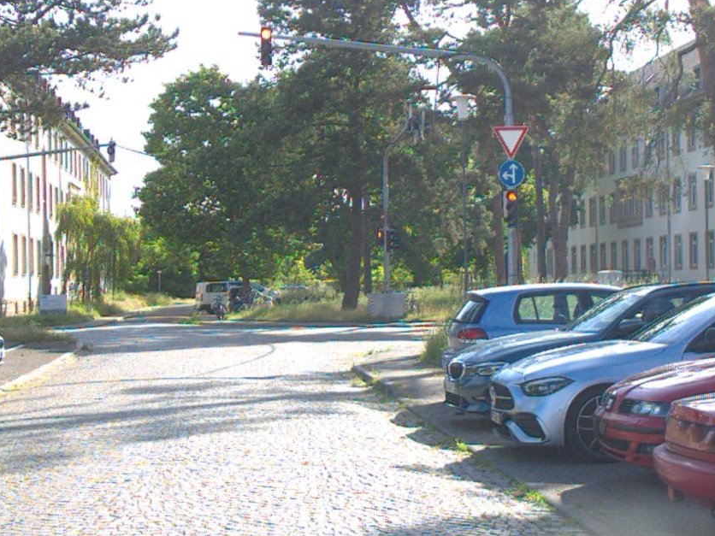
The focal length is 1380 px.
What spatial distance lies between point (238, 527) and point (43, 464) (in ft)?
12.8

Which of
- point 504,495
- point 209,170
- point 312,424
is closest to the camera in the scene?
point 504,495

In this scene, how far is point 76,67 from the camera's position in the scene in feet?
111

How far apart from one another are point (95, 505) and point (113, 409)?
813 centimetres

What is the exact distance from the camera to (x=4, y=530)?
28.7 ft

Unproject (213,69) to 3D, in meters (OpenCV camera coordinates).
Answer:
(-7.90, -10.31, 75.14)

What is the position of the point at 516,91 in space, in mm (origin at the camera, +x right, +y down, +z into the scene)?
(5793, -6169, 51336)

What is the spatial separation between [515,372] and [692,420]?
13.8 feet

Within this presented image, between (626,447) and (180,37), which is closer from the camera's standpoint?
(626,447)

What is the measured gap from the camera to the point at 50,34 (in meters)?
32.4

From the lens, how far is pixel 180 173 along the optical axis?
72269mm

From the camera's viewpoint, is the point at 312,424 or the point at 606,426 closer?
the point at 606,426

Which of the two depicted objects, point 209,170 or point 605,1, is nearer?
point 605,1

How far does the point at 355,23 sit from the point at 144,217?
2138 centimetres

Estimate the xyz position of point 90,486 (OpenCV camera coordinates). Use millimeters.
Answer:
(-2045, 1597, 10439)

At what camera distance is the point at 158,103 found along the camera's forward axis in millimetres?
76810

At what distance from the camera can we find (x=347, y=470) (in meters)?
11.6

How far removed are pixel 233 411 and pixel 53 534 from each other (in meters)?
8.31

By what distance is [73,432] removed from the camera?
1475 cm

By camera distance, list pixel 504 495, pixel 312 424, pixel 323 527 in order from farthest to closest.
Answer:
pixel 312 424
pixel 504 495
pixel 323 527

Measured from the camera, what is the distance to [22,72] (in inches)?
1391

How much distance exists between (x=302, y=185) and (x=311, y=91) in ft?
21.0

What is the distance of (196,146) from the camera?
7659 centimetres
